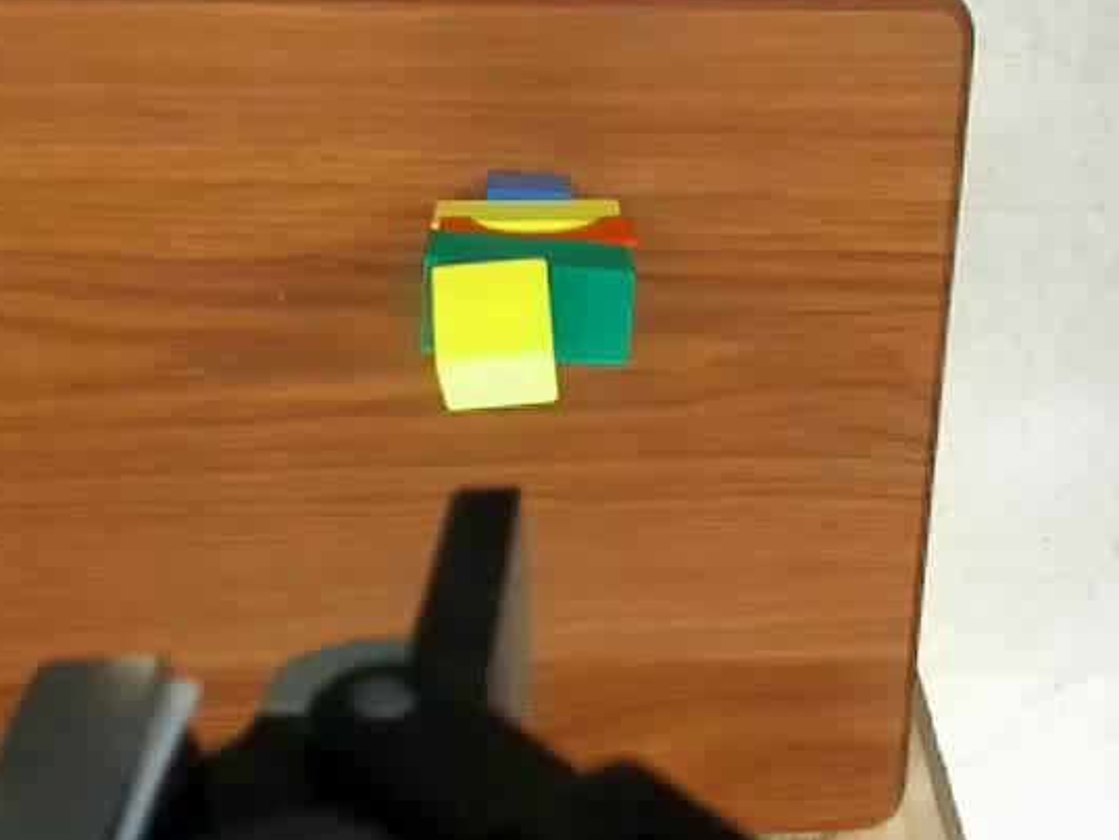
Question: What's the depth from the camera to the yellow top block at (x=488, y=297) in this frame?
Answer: 37.4 centimetres

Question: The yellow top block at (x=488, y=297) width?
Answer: 2.8 centimetres

